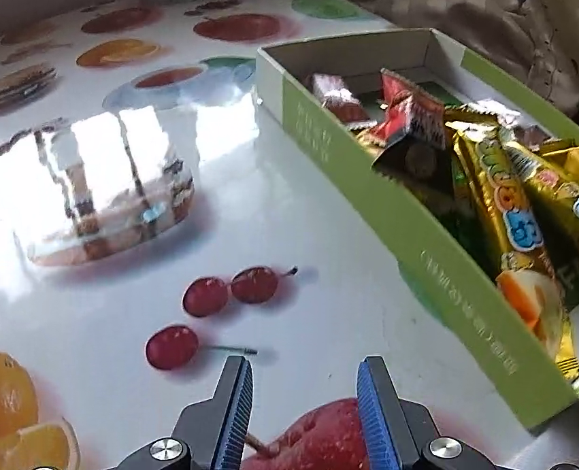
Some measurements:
Which one is closer up, the dark red packets @ (412, 121) or the tabletop @ (86, 230)?
(a) the tabletop (b) the dark red packets
(b) the dark red packets
Which one is closer up, the surface at (550, 158) or the surface at (26, 318)?
(a) the surface at (26, 318) (b) the surface at (550, 158)
(a) the surface at (26, 318)
Which one is closer up, the surface at (28, 152) or the surface at (328, 5)?
(a) the surface at (328, 5) (b) the surface at (28, 152)
(b) the surface at (28, 152)
